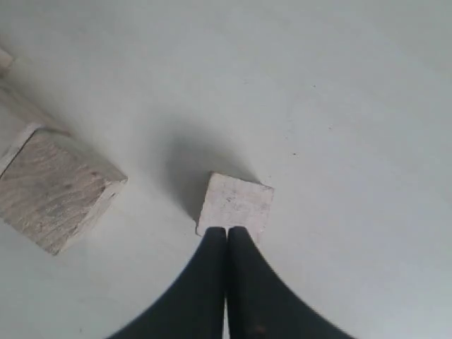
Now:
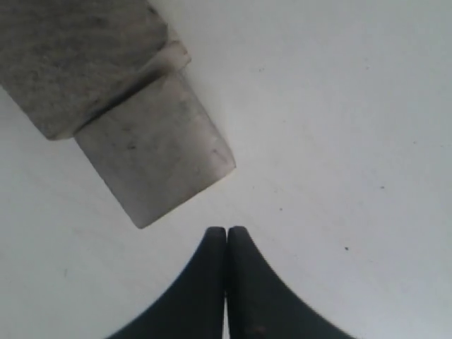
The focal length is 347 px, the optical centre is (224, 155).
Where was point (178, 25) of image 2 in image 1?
[115, 160]
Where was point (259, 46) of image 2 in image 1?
[168, 158]
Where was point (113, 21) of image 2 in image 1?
[75, 184]
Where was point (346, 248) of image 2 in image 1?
hidden
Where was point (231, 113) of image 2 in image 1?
[162, 202]
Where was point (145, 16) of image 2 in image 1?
[90, 177]
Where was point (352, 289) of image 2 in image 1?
hidden
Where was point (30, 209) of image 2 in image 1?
[48, 305]
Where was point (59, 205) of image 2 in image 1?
[67, 297]
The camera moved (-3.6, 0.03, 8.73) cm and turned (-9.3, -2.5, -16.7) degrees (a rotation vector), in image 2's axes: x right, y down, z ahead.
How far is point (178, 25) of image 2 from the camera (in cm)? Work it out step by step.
Match in image 1: (115, 160)
Lens distortion: small
Corrected for the turn = (115, 160) rotated by (9.3, 2.5, 16.7) degrees = (141, 75)
Parallax in y = 75 − 25 = 50 px
Pixels from centre = 75 − 155 = -80 px
Depth = (focal length × move down − pixels from centre × move ahead) / parallax = (347 × 0.03 − (-80) × 8.73) / 50 = (10.41 − (-698.4)) / 50 = 708.81 / 50 = 14.2 cm
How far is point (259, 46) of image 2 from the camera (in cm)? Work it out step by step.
Match in image 1: (168, 158)
Lens distortion: small
Corrected for the turn = (168, 158) rotated by (9.3, 2.5, 16.7) degrees = (192, 88)
Parallax in x = 192 − 259 = -67 px
Pixels from centre = 192 − 224 = -32 px
Depth = (focal length × move right − pixels from centre × move ahead) / parallax = (347 × (-3.6) − (-32) × 8.73) / (-67) = (-1249.2 − (-279.36)) / (-67) = -969.84 / (-67) = 14.5 cm
